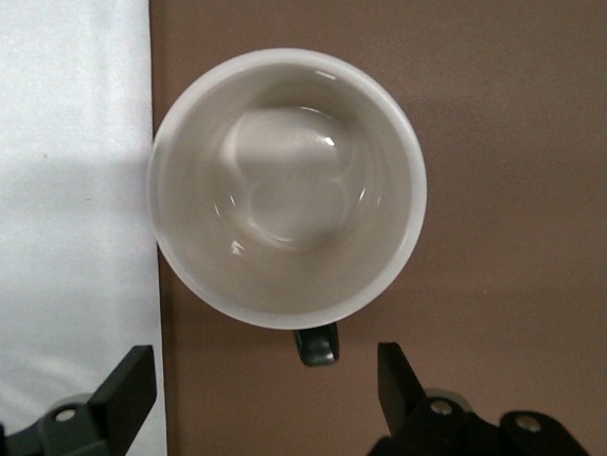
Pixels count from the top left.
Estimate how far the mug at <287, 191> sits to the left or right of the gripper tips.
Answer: The left/right displacement of the mug at <287, 191> relative to the tool tip is 0.3in to the right.
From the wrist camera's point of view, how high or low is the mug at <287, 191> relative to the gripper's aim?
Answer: In end-effector coordinates, the vertical delta from the gripper's pointing axis to the mug at <287, 191> is 2.3in up.
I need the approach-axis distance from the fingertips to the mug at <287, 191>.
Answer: The forward offset of the mug at <287, 191> from the gripper's fingertips along the tool axis is 2.5in.
